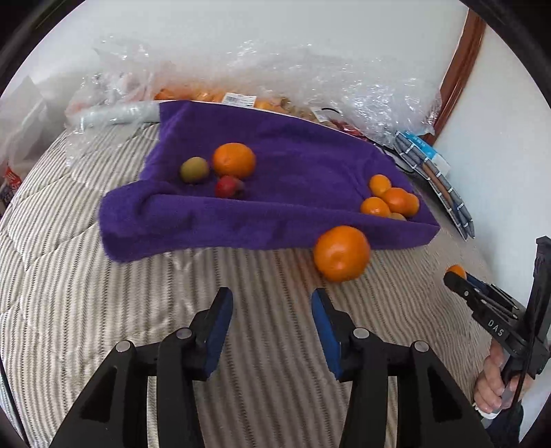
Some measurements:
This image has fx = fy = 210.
The point at 406,102: how much farther than the point at 244,233?
138 mm
The point at 369,175: how much farther than the point at 168,225?
168 mm
The point at 134,88: how much farther than the point at 300,312?
45 mm
So how far is the point at 188,289 from the point at 300,312?
76 mm
